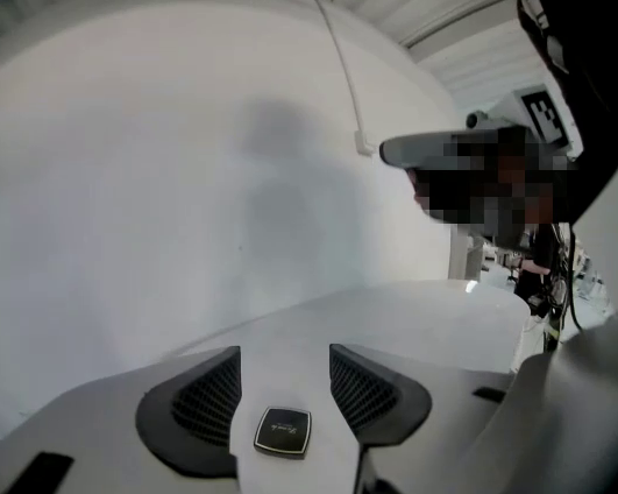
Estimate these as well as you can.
Operator: Which one is deeper in the image, the spot at pixel (x=309, y=394) or the spot at pixel (x=299, y=203)?
Robot: the spot at pixel (x=299, y=203)
Operator: Which one is deeper in the image, the spot at pixel (x=400, y=141) or the spot at pixel (x=332, y=113)?
Robot: the spot at pixel (x=332, y=113)
Operator: Which one is deeper in the image, the spot at pixel (x=179, y=135) or the spot at pixel (x=386, y=156)?
Robot: the spot at pixel (x=179, y=135)
